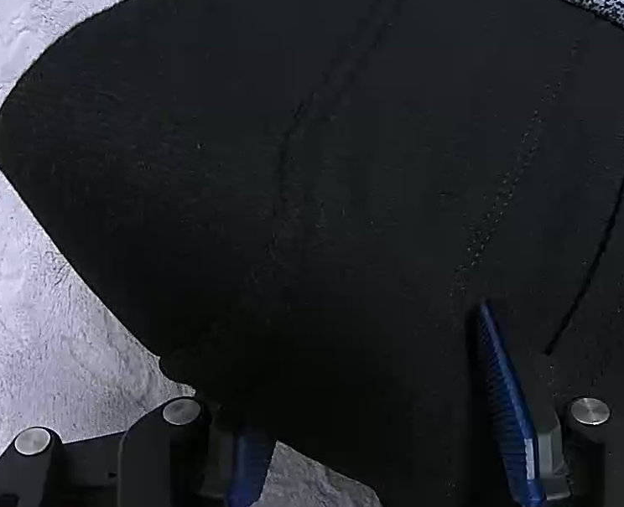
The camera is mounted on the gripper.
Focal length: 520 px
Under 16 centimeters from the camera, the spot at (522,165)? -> yes
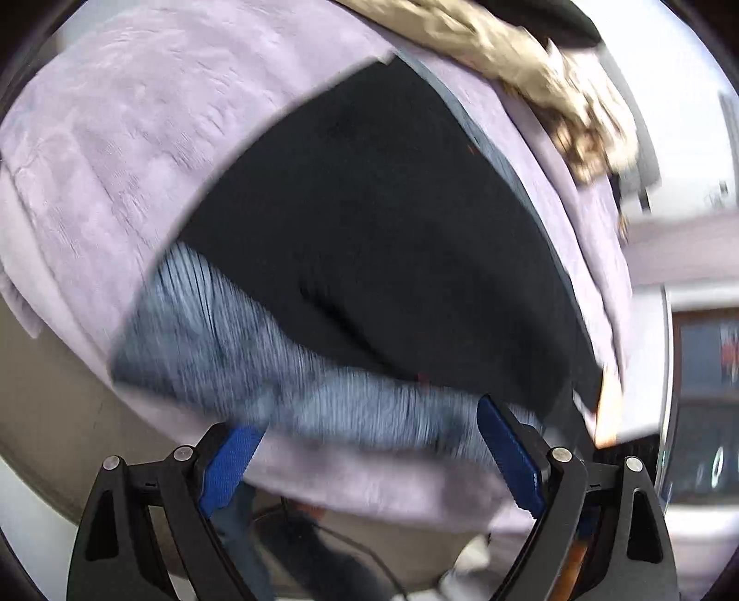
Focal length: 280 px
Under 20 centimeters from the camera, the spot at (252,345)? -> yes
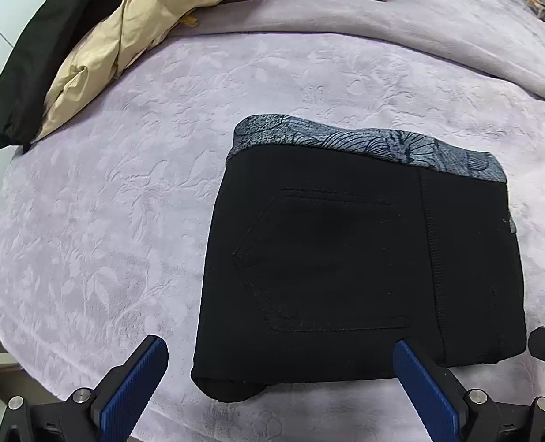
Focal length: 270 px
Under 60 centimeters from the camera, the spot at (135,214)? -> yes
